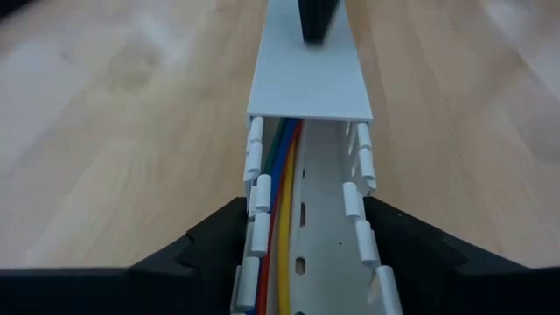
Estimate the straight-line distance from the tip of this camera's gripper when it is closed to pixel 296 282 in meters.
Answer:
0.03

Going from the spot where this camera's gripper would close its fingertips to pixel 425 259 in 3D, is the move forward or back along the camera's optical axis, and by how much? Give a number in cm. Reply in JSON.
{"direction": "back", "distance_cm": 4.2}

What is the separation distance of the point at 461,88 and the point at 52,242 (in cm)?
27.4

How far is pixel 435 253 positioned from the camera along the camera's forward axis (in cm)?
6.4

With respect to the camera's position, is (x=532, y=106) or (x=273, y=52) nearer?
(x=273, y=52)

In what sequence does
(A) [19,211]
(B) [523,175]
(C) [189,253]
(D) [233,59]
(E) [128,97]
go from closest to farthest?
(C) [189,253]
(A) [19,211]
(B) [523,175]
(E) [128,97]
(D) [233,59]

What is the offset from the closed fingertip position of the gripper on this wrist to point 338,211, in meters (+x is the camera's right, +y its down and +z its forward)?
(0.017, 0.006, 0.027)

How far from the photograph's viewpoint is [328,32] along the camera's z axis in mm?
155

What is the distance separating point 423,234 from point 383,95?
15.4cm

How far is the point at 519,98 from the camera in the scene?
8.30 inches

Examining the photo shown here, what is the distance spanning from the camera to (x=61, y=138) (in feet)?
0.55

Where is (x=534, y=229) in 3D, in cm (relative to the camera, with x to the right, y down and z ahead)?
(12.5, 3.4, 13.9)

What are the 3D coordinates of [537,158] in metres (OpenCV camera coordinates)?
(0.155, -0.001, 0.170)

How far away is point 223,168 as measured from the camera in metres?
0.16

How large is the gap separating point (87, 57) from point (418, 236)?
265 millimetres

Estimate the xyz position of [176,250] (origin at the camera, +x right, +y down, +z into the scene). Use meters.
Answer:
(-0.024, 0.021, 0.065)

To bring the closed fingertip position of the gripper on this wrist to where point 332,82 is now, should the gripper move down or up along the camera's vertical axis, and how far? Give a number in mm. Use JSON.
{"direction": "up", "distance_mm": 53}

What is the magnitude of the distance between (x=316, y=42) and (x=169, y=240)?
0.12 metres

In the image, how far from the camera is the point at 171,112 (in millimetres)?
187

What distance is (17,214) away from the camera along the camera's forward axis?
135 millimetres

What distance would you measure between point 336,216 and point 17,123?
0.659ft

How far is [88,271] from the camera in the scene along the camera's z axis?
3.6cm

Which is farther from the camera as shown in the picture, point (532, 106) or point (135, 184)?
point (532, 106)

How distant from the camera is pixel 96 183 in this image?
149 millimetres

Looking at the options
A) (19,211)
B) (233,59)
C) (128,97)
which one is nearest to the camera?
(19,211)

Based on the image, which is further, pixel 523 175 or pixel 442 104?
pixel 442 104

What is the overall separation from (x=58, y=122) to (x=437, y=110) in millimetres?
251
